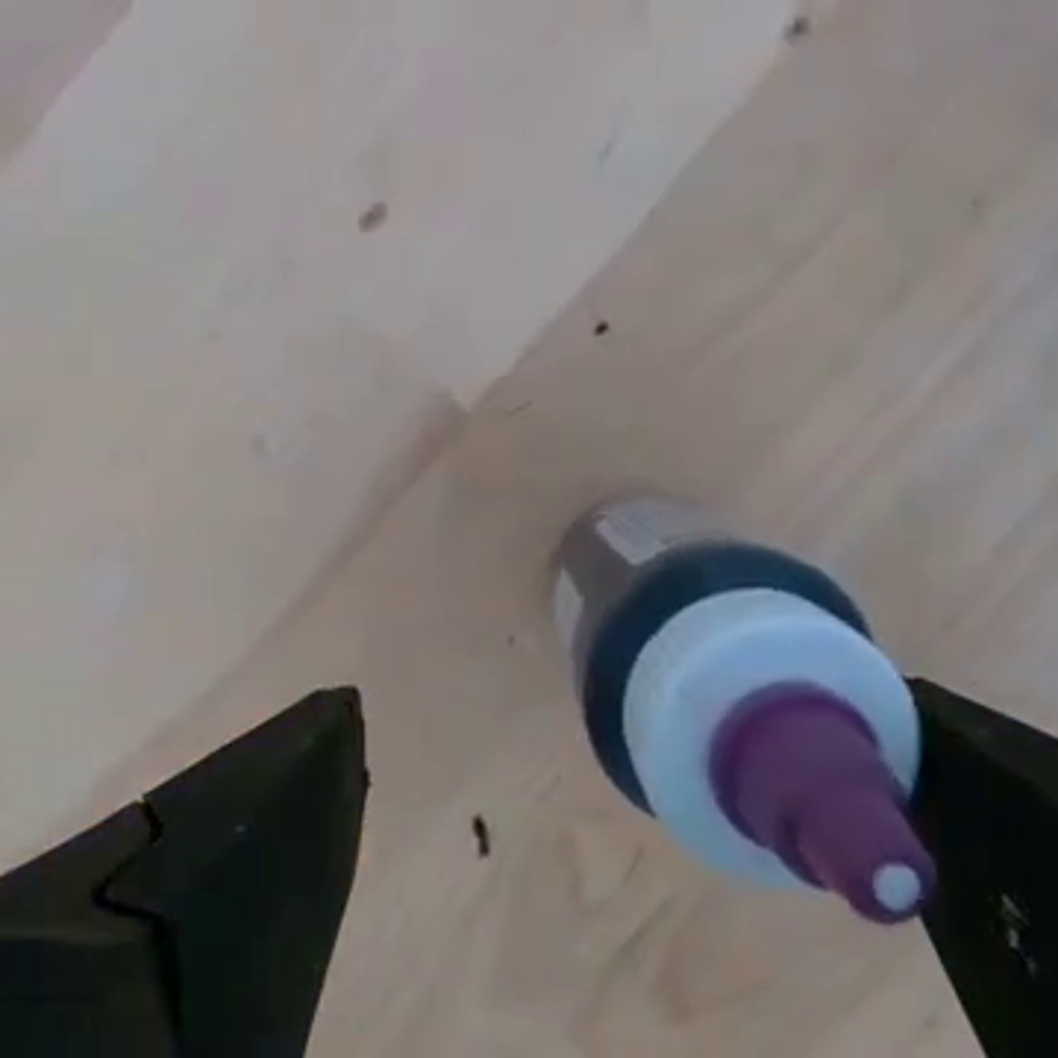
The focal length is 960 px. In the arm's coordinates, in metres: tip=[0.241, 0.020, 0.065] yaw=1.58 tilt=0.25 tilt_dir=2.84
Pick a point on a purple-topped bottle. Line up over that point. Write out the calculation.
Purple-topped bottle: pixel (753, 721)
Going straight down, the gripper lands at: (610, 704)
Offset right in the image ~ 0.009 m
Offset up in the image ~ 0.005 m
Image right, in the arm's axes = (cos(yaw), sin(yaw)) = (cos(1.58), sin(1.58)) = (-0.009, 1.000)
Image up, in the arm's axes = (-sin(yaw), cos(yaw)) = (-1.000, -0.009)
Move = offset right * image right + offset up * image up = 0.009 * (-0.009, 1.000) + 0.005 * (-1.000, -0.009) = (-0.005, 0.009) m
Target = tip + move = (0.241, 0.020) + (-0.005, 0.009) = (0.236, 0.029) m
Distance to move = sqrt((-0.005)**2 + 0.009**2) = 0.010 m
Lined up before the move (within 0.02 m)? 0.010 < 0.02, so yes
